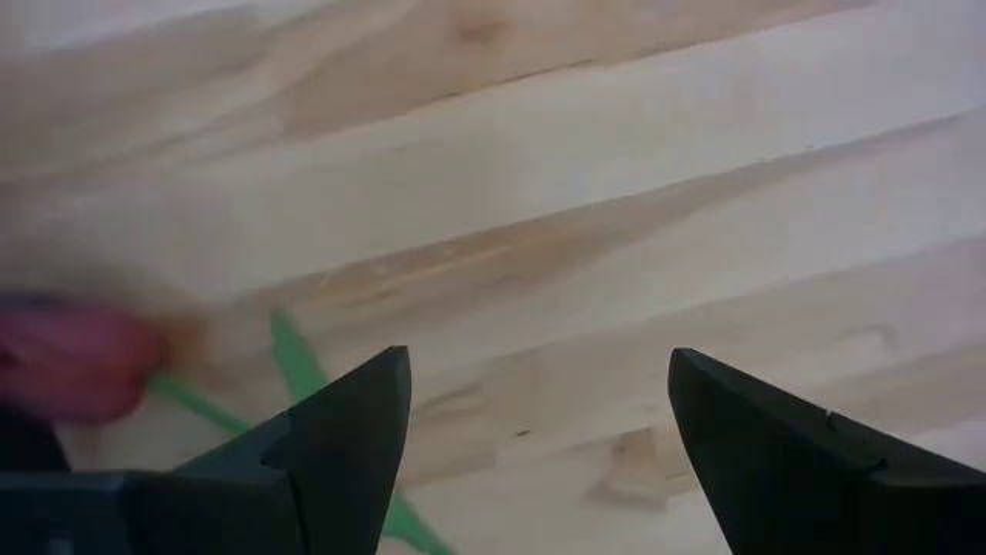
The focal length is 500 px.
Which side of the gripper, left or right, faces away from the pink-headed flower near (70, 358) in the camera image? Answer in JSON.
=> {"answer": "right"}
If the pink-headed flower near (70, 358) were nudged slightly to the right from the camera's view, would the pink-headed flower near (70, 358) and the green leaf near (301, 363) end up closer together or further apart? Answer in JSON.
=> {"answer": "closer together"}
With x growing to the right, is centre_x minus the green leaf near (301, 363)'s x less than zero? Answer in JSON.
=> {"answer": "no"}
